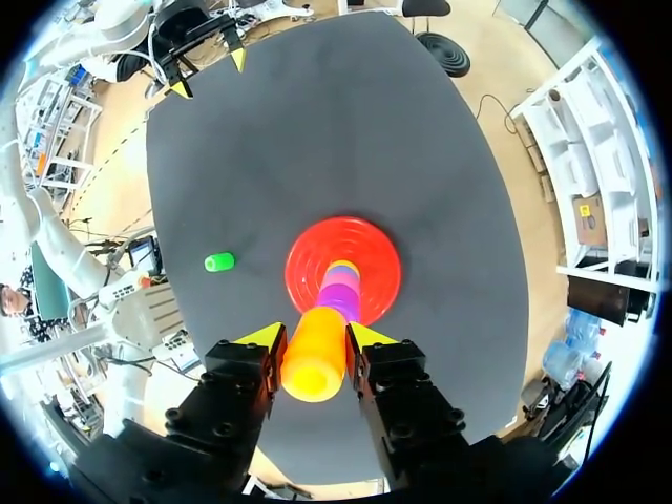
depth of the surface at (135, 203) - 51 in
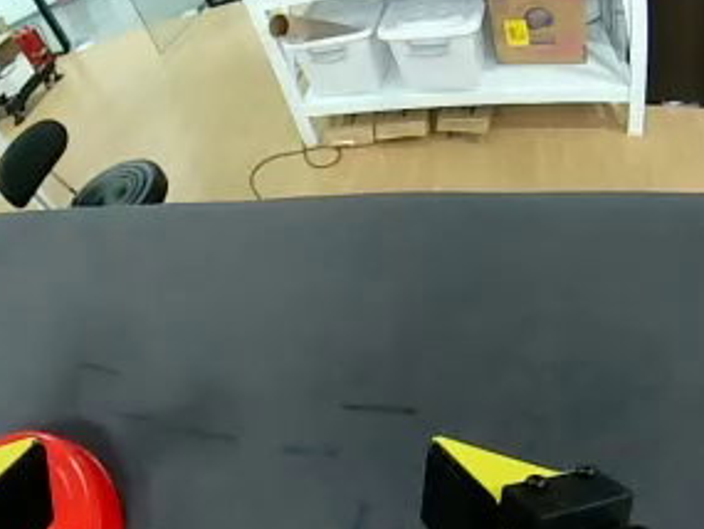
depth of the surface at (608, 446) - 10 in
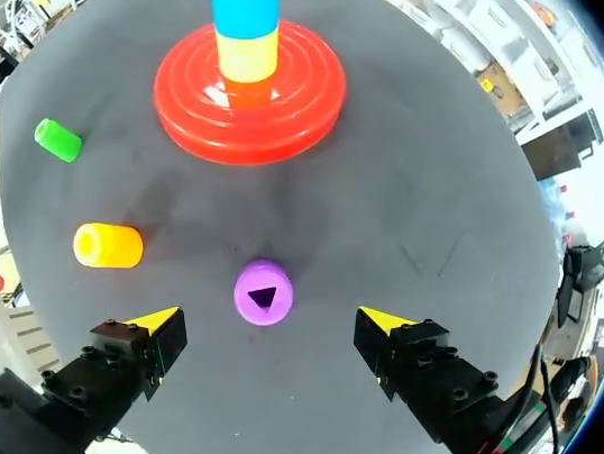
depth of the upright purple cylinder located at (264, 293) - 5 in
